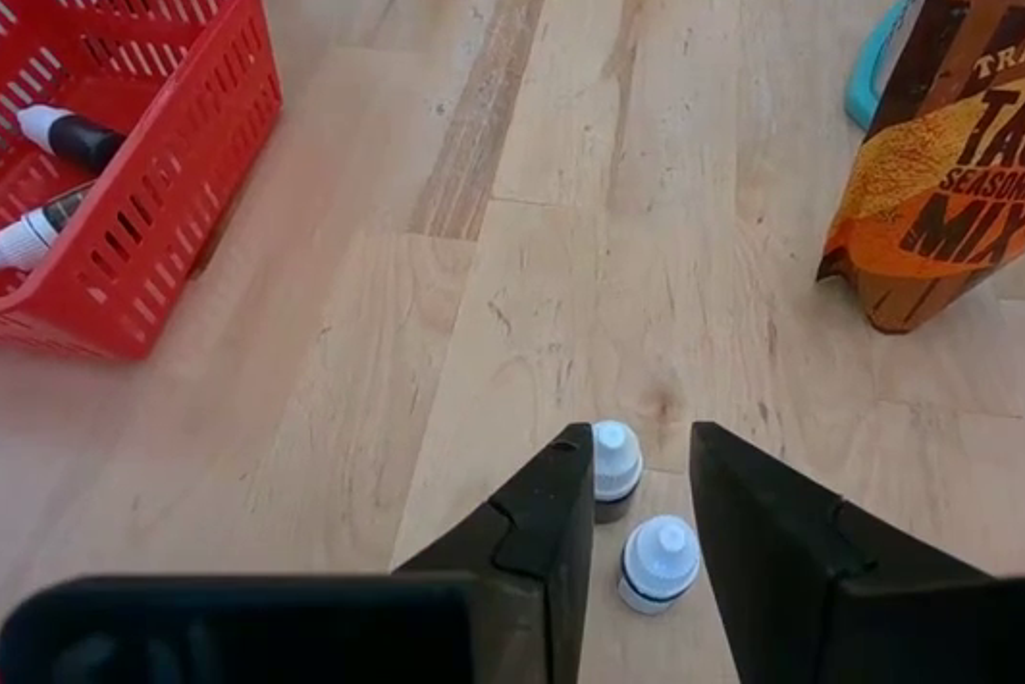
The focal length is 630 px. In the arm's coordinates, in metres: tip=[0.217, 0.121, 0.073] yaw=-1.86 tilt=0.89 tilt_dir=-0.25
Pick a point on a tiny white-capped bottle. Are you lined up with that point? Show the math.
Tiny white-capped bottle: at (661, 561)
Where the gripper would land if lowered straight down: (633, 515)
Offset right in the image ≈ 0.006 m
Offset up in the image ≈ -0.012 m
Image right, in the arm's axes = (cos(yaw), sin(yaw)) = (cos(-1.86), sin(-1.86)) = (-0.285, -0.958)
Image up, in the arm's axes = (-sin(yaw), cos(yaw)) = (0.958, -0.285)
Move = offset right × image right + offset up × image up = 0.006 × (-0.285, -0.958) + (-0.012) × (0.958, -0.285) = (-0.013, -0.002) m
New position = tip + move = (0.217, 0.121) + (-0.013, -0.002) = (0.204, 0.119) m
Length of the move = √((-0.013)² + (-0.002)²) = 0.013 m
Lined up (within 0.02 m)? 0.013 < 0.02, so yes
